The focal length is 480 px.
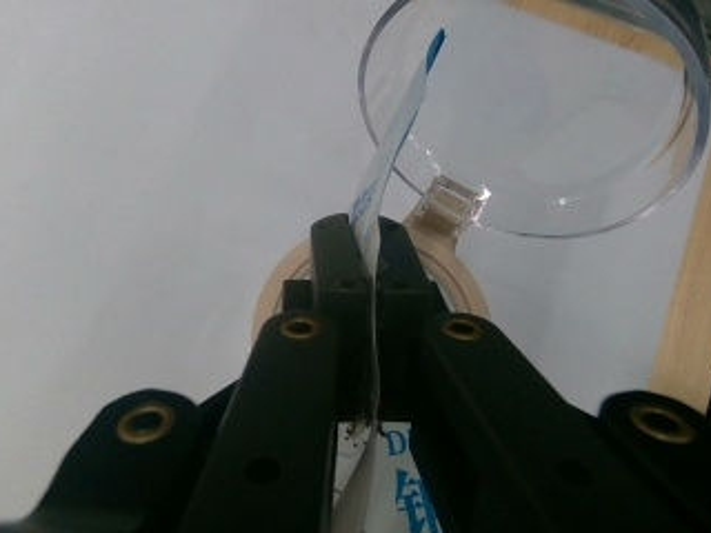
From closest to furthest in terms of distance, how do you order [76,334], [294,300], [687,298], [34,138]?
[294,300] → [76,334] → [34,138] → [687,298]

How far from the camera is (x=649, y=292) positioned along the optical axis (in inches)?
10.73

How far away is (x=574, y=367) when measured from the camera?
259mm

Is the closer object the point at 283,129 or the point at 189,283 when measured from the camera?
the point at 189,283

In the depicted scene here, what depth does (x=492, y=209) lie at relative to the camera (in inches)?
5.92

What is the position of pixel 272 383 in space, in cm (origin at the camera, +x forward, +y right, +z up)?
(6.6, -1.2, -1.6)

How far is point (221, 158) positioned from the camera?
0.27 m

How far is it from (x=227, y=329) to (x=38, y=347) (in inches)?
3.83

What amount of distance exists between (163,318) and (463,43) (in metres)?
0.24

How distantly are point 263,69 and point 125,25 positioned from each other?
9.0 cm

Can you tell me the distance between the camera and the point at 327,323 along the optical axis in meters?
0.08

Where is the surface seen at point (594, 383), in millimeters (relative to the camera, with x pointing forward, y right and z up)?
(258, 123, -61)

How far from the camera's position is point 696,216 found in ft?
0.97

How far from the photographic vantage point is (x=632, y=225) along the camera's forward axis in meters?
0.28

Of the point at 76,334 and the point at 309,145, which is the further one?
the point at 309,145

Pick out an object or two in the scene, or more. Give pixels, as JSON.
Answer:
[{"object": "wooden ring", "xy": [458, 276]}, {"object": "clear container", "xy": [563, 123]}]

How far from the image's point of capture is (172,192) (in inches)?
10.28

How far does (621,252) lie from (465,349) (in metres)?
0.24
